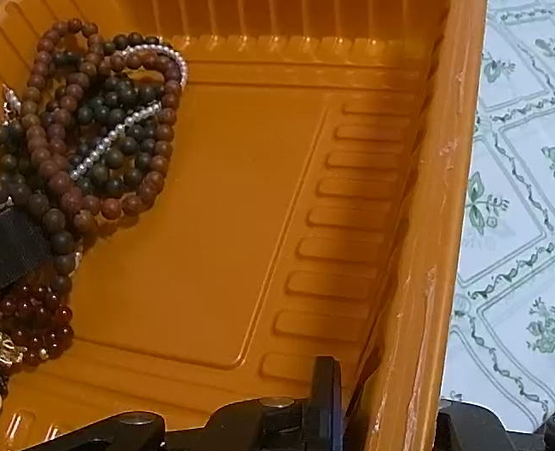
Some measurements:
please estimate depth for the spot at (x=550, y=268)
In cm, please.
Depth: 33.8 centimeters.
What's the z-distance of the spot at (x=227, y=285) from the camera (cm)?
20.9 centimeters or so.
Give me the depth of the spot at (x=547, y=170). In cm, please.
It's about 37.9 centimeters away.
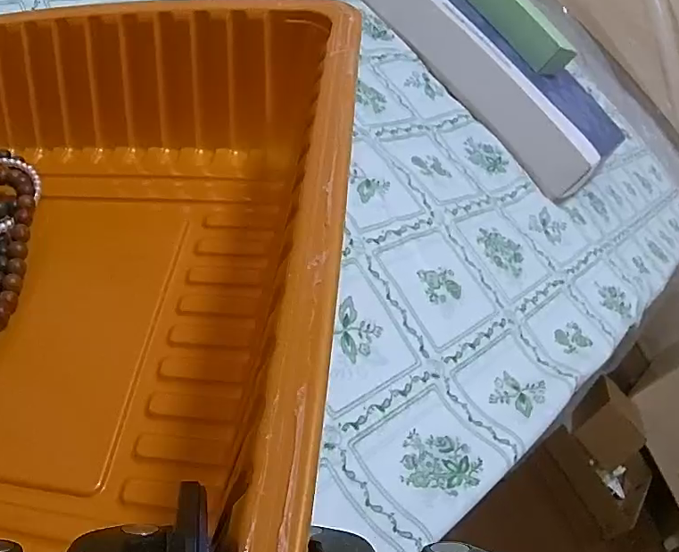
please estimate depth for the spot at (x=663, y=326)
In cm, please.
Depth: 148.9 centimeters.
What's the z-distance of the spot at (x=176, y=334) from the camera (cm)?
21.4 centimeters or so.
Give me the depth of the spot at (x=677, y=35). In cm, please.
It's about 129.6 centimeters away.
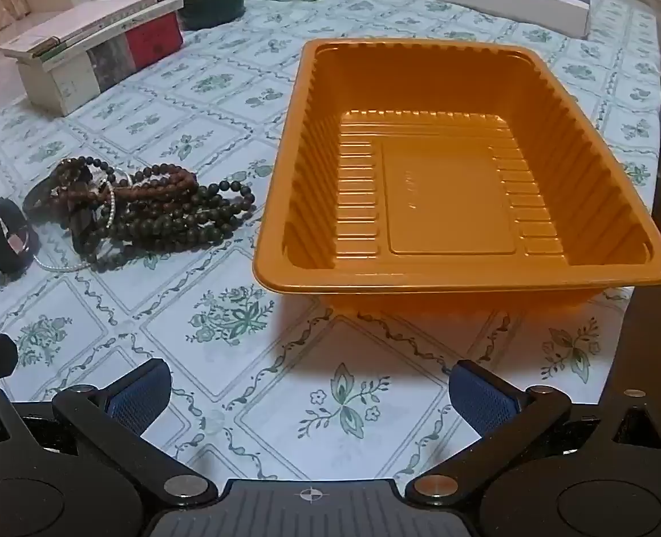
please estimate depth for the spot at (x=595, y=316)
In cm, please.
Depth: 21.7 centimeters.
What's the z-distance of the spot at (x=424, y=175) from the camera (cm)?
30.6 centimeters or so.
Give me the depth of the spot at (x=217, y=302). In cm, please.
It's about 24.4 centimeters away.
